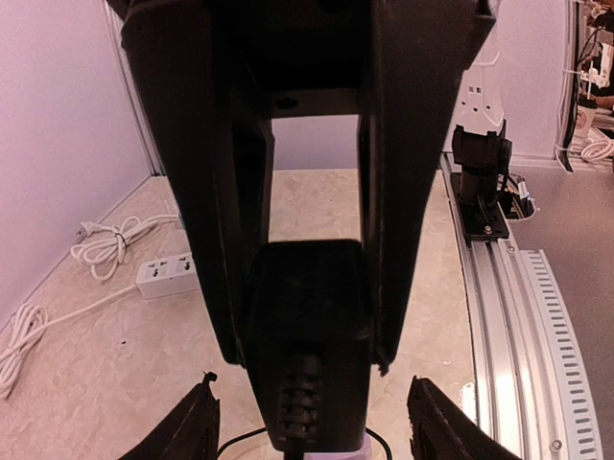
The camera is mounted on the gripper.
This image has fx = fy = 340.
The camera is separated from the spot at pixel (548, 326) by 305 mm.
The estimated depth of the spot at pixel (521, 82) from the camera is 556 mm.
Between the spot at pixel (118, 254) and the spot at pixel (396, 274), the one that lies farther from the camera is the spot at pixel (118, 254).
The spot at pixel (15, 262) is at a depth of 468 mm.
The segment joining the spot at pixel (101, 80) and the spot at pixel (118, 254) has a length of 459 mm.
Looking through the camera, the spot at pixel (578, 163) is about 585 mm away.
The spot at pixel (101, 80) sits 652 mm from the camera.
